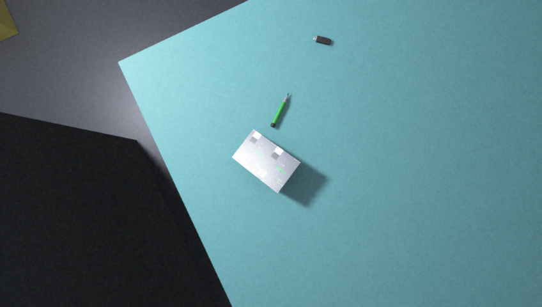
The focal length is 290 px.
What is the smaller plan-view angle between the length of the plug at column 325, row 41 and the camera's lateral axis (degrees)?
15°
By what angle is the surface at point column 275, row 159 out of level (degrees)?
23°
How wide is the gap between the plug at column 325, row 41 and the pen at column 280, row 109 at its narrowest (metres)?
0.139 metres
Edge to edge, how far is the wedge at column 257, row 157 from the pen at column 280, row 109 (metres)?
0.029 metres
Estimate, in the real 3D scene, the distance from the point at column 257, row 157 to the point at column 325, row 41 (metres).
0.316 metres
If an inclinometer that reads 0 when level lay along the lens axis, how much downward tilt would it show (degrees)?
87°
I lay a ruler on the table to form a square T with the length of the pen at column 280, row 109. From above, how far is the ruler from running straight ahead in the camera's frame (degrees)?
64°
